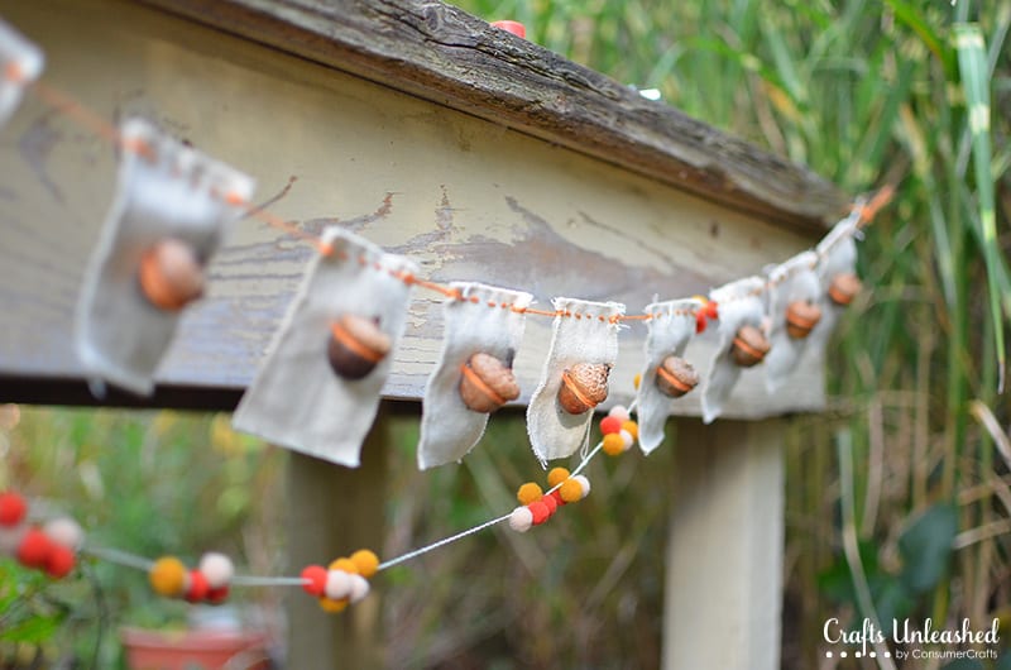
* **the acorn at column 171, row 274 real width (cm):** 2
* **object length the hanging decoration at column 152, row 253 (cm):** 8
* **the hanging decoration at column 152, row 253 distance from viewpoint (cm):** 47
